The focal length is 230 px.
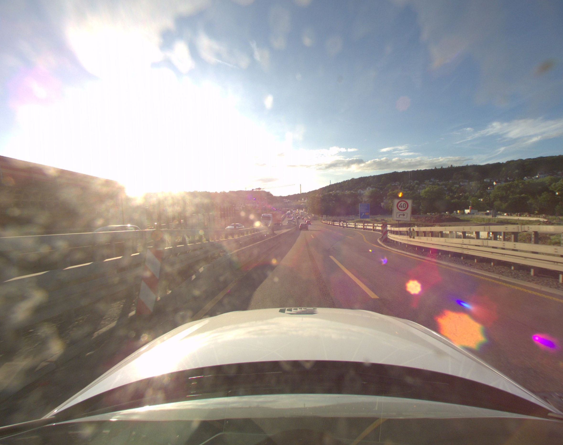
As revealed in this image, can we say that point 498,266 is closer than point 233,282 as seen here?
No

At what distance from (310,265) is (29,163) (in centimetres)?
2256

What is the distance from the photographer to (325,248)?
46.4 feet

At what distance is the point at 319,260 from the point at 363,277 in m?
3.32

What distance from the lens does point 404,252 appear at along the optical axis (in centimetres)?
1119

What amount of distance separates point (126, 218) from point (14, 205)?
407 inches

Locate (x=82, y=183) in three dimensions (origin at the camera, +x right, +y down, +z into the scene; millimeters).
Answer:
(-18148, -3537, 22452)

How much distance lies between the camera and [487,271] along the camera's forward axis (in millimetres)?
6396

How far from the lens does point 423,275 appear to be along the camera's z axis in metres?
6.51

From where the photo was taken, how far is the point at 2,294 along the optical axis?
2652mm

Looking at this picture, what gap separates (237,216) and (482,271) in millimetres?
76786

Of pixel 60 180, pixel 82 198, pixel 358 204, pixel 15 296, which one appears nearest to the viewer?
pixel 15 296

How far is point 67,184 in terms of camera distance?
68.3 ft

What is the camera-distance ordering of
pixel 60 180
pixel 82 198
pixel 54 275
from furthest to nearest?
pixel 82 198, pixel 60 180, pixel 54 275

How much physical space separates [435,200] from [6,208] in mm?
31471

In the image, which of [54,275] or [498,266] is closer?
[54,275]

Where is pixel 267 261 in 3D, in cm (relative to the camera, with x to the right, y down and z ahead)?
(-52, 157, 962)

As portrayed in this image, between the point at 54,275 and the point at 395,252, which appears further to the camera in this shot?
the point at 395,252

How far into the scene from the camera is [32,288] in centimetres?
293

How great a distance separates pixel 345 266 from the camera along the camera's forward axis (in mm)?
8140

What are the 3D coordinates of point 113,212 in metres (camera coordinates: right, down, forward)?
(-18.59, -1.07, 27.10)

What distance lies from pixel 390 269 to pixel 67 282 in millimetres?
7824

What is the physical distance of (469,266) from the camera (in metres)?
7.31
